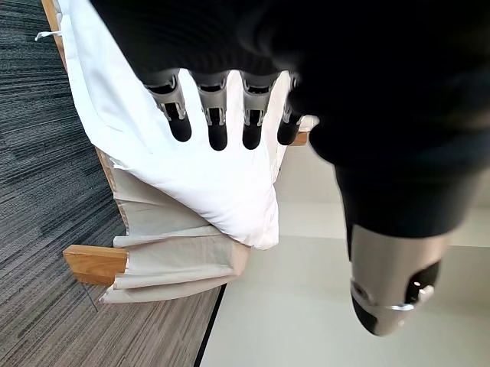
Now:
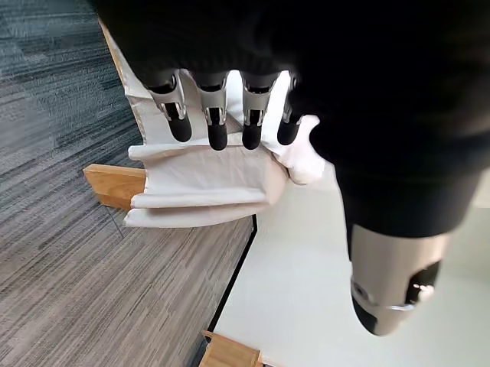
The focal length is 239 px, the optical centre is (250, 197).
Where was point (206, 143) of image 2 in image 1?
[184, 234]
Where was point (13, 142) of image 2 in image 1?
[1, 238]
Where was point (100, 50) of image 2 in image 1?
[84, 144]
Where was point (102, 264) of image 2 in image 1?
[76, 343]
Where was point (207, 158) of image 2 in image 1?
[183, 244]
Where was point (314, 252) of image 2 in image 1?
[283, 298]
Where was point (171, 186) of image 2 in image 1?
[152, 266]
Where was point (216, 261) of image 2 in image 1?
[188, 319]
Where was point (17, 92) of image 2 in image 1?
[9, 193]
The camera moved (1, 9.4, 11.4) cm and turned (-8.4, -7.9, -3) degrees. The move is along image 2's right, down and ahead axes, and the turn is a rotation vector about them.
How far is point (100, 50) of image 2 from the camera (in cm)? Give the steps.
Match in image 1: (84, 144)
Lens distortion: small
With the camera's turn undone = (84, 144) rotated by (8.4, 7.9, 3) degrees = (126, 104)
Disparity in y = 104 - 50 = 54 px
Pixels from centre = 104 - 197 = -93 px
Depth = (focal length * move down - pixels from centre * move ahead) / disparity = (239 * 9.4 - (-93) * 11.4) / 54 = (2246.6 - (-1060.2)) / 54 = 3306.8 / 54 = 61.2 cm
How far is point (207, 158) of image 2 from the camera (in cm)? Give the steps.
Match in image 1: (183, 244)
Lens distortion: small
With the camera's turn undone = (183, 244) rotated by (8.4, 7.9, 3) degrees = (217, 205)
Disparity in y = 205 - 158 = 47 px
Pixels from centre = 205 - 197 = 8 px
Depth = (focal length * move down - pixels from centre * move ahead) / disparity = (239 * 9.4 - 8 * 11.4) / 47 = (2246.6 - 91.2) / 47 = 2155.4 / 47 = 45.9 cm
